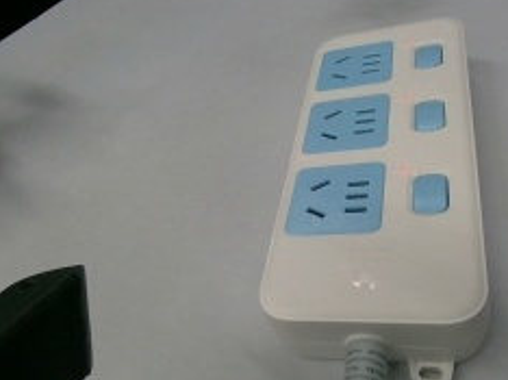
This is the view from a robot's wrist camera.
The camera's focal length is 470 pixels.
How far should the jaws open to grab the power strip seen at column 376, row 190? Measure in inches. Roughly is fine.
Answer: 3
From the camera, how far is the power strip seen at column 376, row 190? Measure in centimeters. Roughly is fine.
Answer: 17
